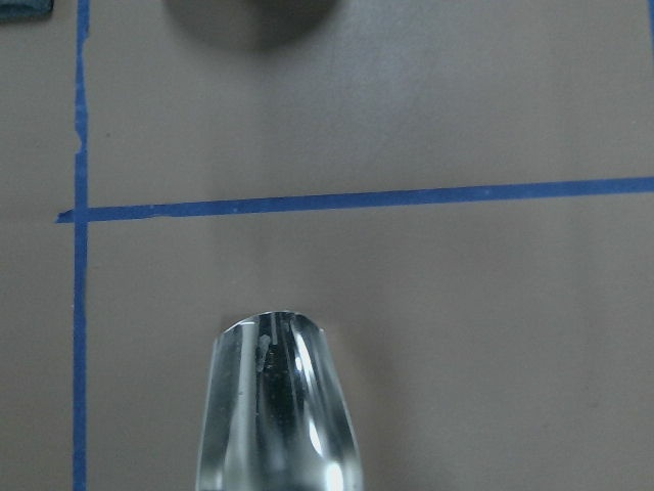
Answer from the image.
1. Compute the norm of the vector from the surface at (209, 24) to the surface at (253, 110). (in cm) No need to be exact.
about 7 cm
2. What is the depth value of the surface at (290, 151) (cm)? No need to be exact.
about 33 cm
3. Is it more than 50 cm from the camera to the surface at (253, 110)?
no
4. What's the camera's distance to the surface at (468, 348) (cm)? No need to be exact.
about 31 cm
